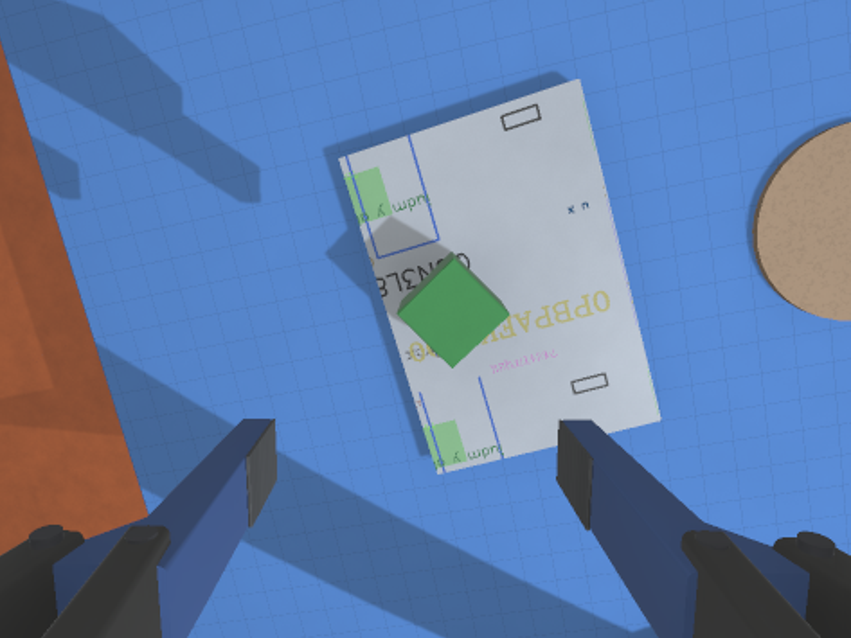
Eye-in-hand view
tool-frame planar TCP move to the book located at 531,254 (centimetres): right by 5.9 and up by 4.7
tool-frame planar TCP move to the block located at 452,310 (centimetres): right by 1.8 and up by 2.3
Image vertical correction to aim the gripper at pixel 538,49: up
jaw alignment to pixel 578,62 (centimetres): right by 8.0 and up by 13.9
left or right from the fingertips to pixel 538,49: right
